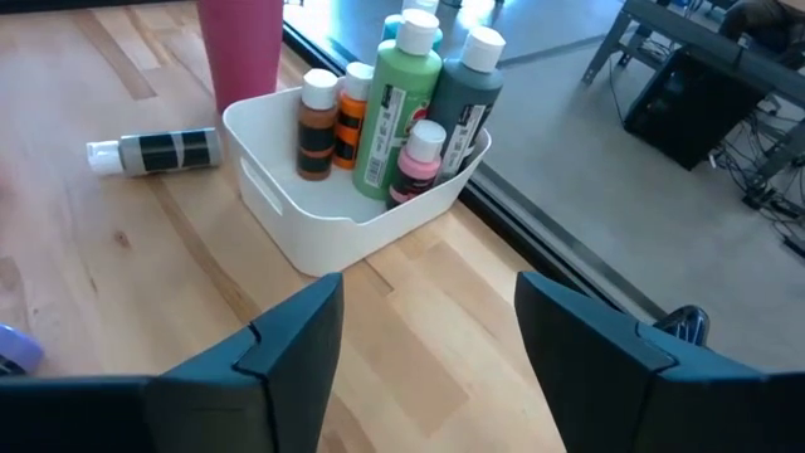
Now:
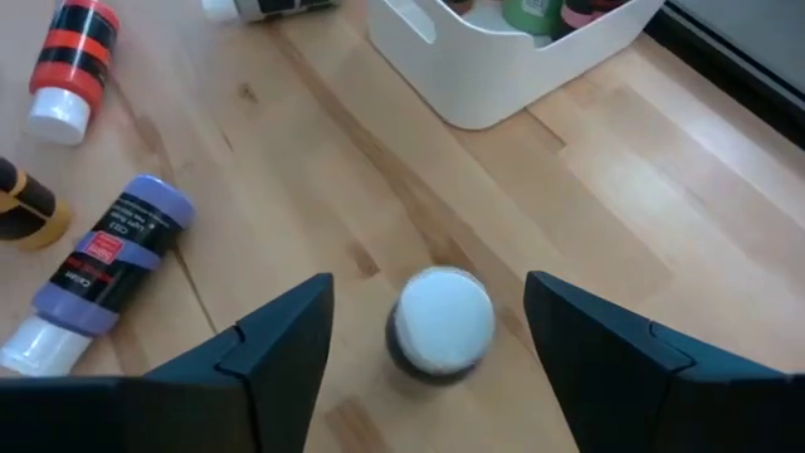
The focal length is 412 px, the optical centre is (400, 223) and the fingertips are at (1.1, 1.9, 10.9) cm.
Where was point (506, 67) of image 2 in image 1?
[336, 238]
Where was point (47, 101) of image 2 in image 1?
out of view
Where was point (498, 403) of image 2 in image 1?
out of view
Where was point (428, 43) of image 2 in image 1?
[280, 215]
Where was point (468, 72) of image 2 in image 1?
[308, 240]
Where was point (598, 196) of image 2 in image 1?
[414, 332]
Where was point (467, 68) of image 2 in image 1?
[307, 238]
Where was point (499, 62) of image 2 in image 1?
[331, 236]
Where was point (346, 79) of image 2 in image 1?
[218, 232]
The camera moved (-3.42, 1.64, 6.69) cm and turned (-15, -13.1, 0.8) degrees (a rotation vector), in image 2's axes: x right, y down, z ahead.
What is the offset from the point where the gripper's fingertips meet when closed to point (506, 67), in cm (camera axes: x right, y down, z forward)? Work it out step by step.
In image 1: (336, 238)
Lens distortion: small
Corrected for the turn = (336, 238) rotated by (15, 13.1, -0.8) degrees = (430, 129)
Shift in x = 430 − 506 = -76 px
Pixels from centre = 430 − 400 = 30 px
Depth = (focal length × move right − pixels from centre × move ahead) / shift = (412 × (-3.42) − 30 × 6.69) / (-76) = (-1409.04 − 200.7) / (-76) = -1609.74 / (-76) = 21.2 cm
Right of the camera = (x − centre x) × depth / focal length = (506 − 400) × 21.2 / 412 = 5.5 cm
Down from the camera = (y − centre y) × depth / focal length = (67 − 223) × 21.2 / 412 = -8.0 cm
From the fingertips = (right, down, depth) − fingertips = (5.5, -8.0, 21.2) − (1.1, 1.9, 10.9) = (4.4, -9.9, 10.3) cm
If I closed now, would that point be between the fingertips? no
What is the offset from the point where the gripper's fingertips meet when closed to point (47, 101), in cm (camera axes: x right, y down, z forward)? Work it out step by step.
In image 1: out of view, so can't triangulate
Estimated depth ≈ 23.4 cm
Right of the camera ≈ -20.4 cm
Down from the camera ≈ -7.0 cm
From the fingertips = (right, down, depth) − fingertips = (-20.4, -7.0, 23.4) − (1.1, 1.9, 10.9) = (-21.5, -8.9, 12.5) cm
If I closed now, would that point be between the fingertips? no
